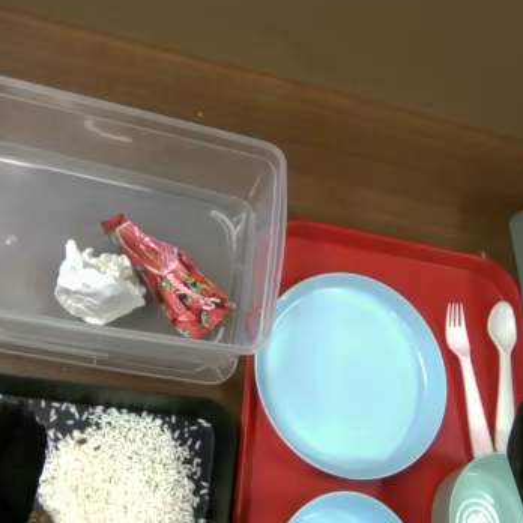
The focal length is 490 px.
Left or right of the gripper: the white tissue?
left

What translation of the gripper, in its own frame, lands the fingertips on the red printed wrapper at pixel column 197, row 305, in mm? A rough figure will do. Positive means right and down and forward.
-72, 160, 299

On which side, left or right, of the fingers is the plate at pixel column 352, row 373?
right

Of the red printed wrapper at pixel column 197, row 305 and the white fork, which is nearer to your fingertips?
red printed wrapper

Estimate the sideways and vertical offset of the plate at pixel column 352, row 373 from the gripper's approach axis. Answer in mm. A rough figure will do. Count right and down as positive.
69, 230

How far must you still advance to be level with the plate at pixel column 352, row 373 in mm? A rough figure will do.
291

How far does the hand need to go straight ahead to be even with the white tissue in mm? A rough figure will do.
252

